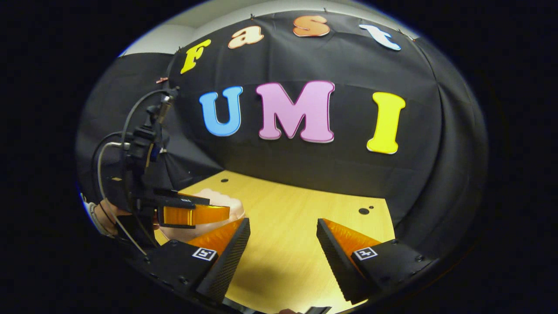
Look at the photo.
So how far is the spot at pixel x=288, y=138 from the spot at pixel x=268, y=115?
1. 16.1 centimetres
2. 38.5 centimetres
3. 24.9 centimetres
1
How much more remote from the camera is the spot at pixel x=249, y=126 than the spot at pixel x=334, y=217?
1. 27.8 centimetres
2. 19.0 centimetres
3. 12.9 centimetres
2
Can you measure the spot at pixel x=384, y=111 to the spot at pixel x=249, y=126?
1. 16.3 centimetres
2. 33.1 centimetres
3. 67.3 centimetres
4. 8.0 centimetres
3
